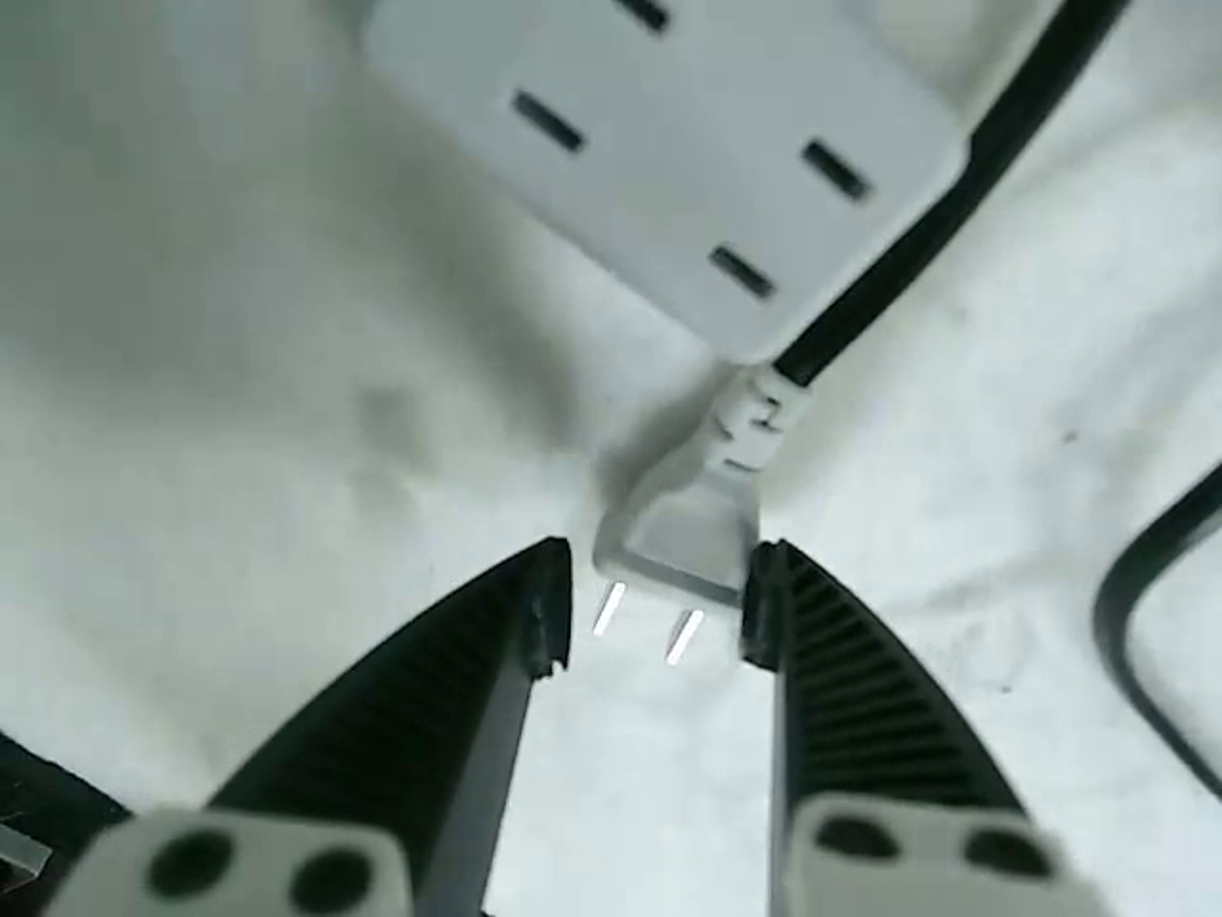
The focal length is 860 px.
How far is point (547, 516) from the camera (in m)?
0.134
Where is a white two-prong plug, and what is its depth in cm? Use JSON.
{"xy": [680, 539], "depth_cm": 12.5}
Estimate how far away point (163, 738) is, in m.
0.194
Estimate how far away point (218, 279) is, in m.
0.113
